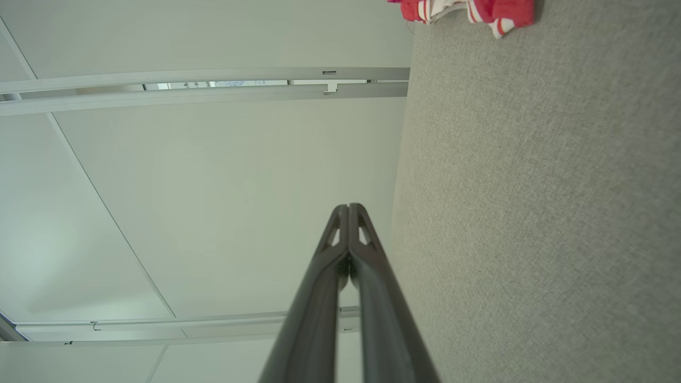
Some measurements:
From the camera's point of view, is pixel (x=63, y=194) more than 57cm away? yes
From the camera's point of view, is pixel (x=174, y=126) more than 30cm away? yes
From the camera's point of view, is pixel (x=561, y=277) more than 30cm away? no
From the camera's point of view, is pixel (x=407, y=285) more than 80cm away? no
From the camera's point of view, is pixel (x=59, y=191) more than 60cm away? yes
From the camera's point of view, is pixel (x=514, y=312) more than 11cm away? yes
